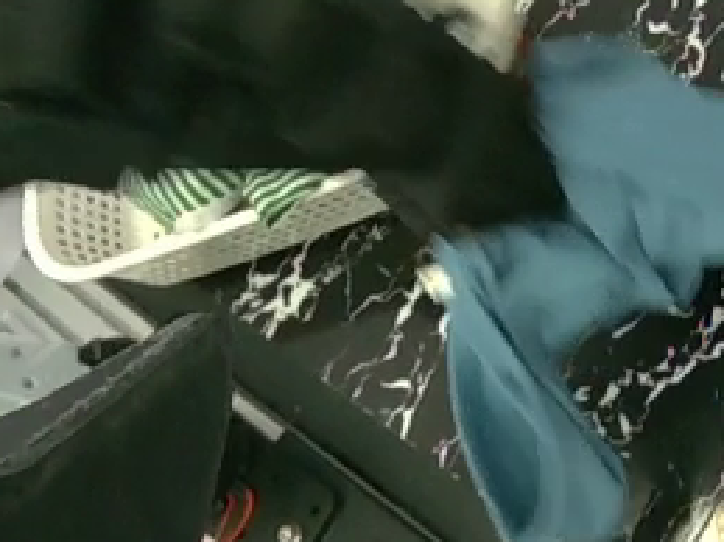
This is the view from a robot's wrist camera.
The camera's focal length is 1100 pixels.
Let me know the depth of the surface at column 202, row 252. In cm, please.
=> 75.6
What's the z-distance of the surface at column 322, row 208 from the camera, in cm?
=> 70.6
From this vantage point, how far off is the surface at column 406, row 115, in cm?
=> 38.4
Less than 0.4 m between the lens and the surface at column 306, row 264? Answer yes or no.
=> no
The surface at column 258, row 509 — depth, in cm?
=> 72.1
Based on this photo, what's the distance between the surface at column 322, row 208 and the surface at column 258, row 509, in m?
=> 0.195
